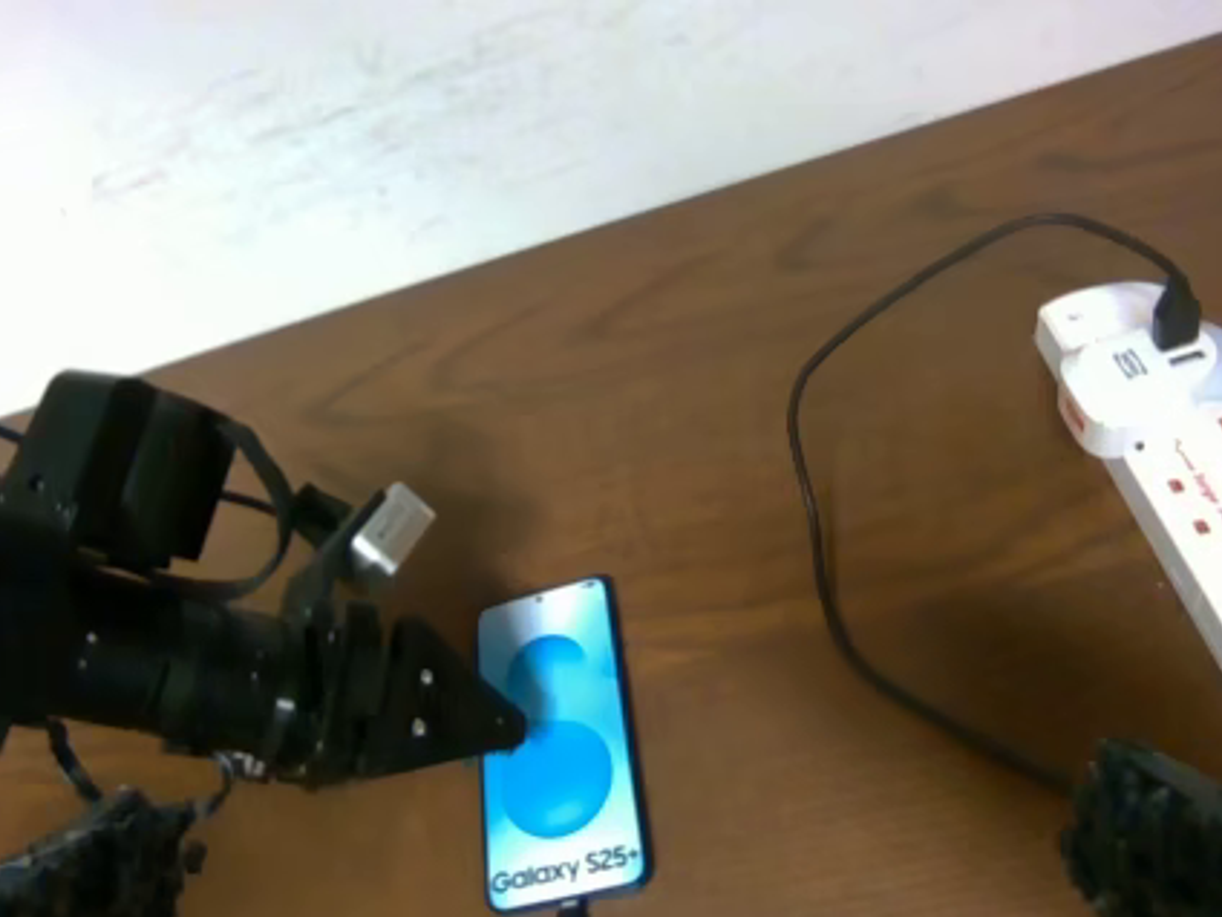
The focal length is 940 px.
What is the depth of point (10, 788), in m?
0.536
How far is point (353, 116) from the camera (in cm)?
58.5
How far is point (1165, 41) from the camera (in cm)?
58.4
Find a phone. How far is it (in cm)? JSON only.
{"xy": [563, 788], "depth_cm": 42.4}
